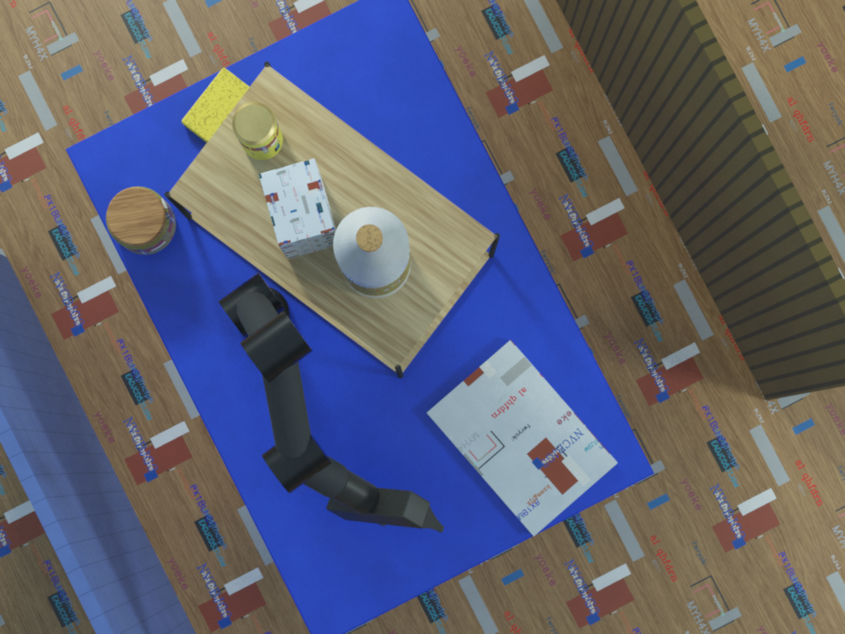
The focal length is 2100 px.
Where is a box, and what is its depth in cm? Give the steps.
Location: (298, 208)
Opposite edges: (271, 217), (327, 201)
Apparent span = sqrt((327 - 271)^2 + (217 - 201)^2) = 58 px
Physical span: about 7.0 cm
Depth = focal length * physical span / apparent span = 2100 * 7.0 / 58 = 253.4 cm
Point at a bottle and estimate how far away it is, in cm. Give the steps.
Location: (372, 251)
Opposite edges: (334, 252), (409, 252)
Apparent span = 409 - 334 = 75 px
Physical span: about 8.7 cm
Depth = focal length * physical span / apparent span = 2100 * 8.7 / 75 = 243.6 cm
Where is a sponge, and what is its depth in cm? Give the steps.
Location: (215, 105)
Opposite edges: (193, 132), (236, 76)
Apparent span = sqrt((236 - 193)^2 + (132 - 76)^2) = 71 px
Physical span: about 9.7 cm
Depth = focal length * physical span / apparent span = 2100 * 9.7 / 71 = 286.9 cm
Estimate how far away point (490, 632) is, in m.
3.476
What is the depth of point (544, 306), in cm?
290.6
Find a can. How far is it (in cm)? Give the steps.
Location: (258, 130)
Opposite edges: (239, 141), (276, 120)
Apparent span = sqrt((276 - 239)^2 + (141 - 120)^2) = 43 px
Physical span: about 5.1 cm
Depth = focal length * physical span / apparent span = 2100 * 5.1 / 43 = 249.1 cm
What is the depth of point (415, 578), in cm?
288.1
